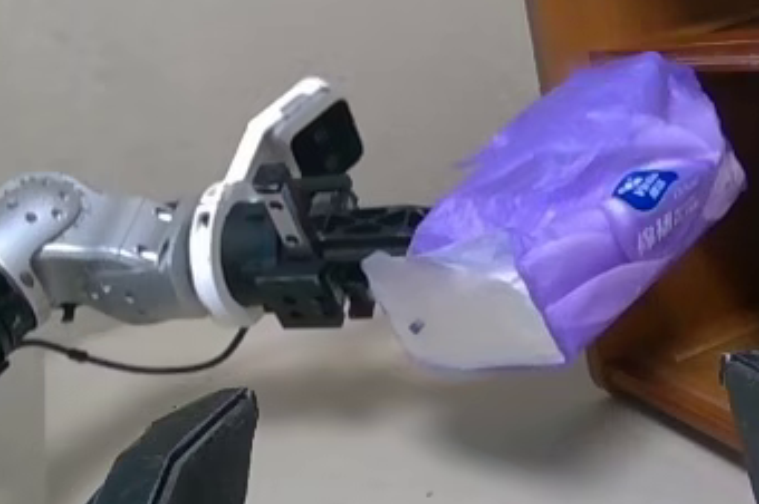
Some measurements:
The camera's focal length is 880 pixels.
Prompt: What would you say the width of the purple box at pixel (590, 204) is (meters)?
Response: 0.084 m

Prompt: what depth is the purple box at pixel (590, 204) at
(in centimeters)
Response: 30.8 cm

